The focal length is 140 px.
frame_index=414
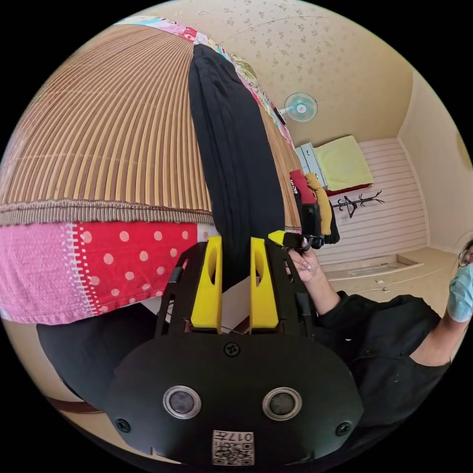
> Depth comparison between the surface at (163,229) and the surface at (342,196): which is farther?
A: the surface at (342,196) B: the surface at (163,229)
A: the surface at (342,196)
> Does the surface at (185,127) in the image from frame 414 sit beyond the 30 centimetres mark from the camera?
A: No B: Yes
A: No
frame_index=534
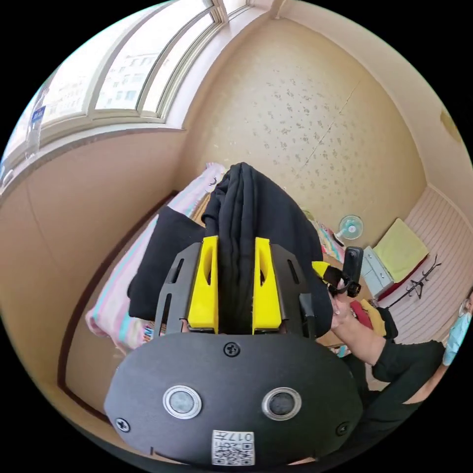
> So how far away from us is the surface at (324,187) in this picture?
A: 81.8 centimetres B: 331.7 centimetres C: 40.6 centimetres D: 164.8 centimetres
D: 164.8 centimetres
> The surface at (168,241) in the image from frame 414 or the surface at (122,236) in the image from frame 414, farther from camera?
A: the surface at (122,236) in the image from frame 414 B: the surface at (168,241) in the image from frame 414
B: the surface at (168,241) in the image from frame 414
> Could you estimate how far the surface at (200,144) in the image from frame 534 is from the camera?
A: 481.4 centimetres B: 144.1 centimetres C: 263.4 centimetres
B: 144.1 centimetres
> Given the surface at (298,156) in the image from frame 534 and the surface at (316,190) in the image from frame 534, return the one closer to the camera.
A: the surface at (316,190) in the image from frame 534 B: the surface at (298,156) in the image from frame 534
B: the surface at (298,156) in the image from frame 534
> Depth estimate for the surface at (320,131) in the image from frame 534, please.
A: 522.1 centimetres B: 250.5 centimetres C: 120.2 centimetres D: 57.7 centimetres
C: 120.2 centimetres
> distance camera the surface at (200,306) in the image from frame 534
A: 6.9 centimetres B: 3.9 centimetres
A: 6.9 centimetres
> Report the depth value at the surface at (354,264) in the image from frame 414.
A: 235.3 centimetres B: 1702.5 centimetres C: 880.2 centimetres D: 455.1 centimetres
A: 235.3 centimetres
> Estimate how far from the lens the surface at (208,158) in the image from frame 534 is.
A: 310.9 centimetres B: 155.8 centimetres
B: 155.8 centimetres
